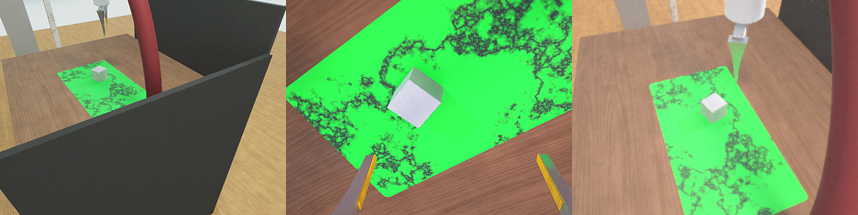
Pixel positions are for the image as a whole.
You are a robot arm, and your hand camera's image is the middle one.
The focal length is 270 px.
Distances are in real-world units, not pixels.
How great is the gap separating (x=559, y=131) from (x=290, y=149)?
0.466 metres

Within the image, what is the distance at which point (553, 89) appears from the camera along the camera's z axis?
1.290 ft

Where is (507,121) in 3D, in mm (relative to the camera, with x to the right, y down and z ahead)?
(126, 23, 425)

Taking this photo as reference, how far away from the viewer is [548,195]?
0.493 meters

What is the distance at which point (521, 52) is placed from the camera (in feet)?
1.220

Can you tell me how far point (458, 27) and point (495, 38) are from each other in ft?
0.175

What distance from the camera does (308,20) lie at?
14.80 inches

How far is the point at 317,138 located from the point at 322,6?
0.737 ft

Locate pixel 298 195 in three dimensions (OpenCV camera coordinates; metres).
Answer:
(-0.262, 0.176, 0.544)

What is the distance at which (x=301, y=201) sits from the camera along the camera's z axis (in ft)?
1.812

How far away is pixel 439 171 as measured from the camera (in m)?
0.485

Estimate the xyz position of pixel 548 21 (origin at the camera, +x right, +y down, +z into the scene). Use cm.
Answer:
(15.7, -11.3, 34.9)

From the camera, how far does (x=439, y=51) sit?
1.247 feet

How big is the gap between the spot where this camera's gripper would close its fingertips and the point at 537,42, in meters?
0.268

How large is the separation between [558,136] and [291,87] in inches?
17.12

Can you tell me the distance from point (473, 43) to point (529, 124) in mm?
162

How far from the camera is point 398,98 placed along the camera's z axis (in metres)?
0.361

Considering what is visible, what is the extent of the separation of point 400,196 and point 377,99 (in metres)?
0.210

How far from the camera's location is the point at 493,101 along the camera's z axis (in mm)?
410
